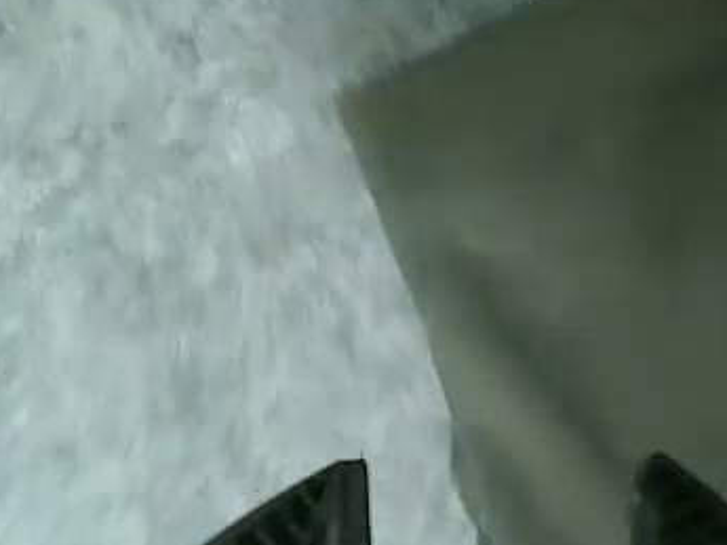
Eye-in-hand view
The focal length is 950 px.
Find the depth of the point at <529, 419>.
18.6 cm
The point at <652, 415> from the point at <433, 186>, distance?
6.3 cm
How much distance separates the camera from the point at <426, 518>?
19.4 cm
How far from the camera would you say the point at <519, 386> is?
18.4 cm
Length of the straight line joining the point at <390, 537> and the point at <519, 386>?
4.3 cm
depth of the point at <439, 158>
17.5 cm
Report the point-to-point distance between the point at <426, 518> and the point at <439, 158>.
7.5 cm
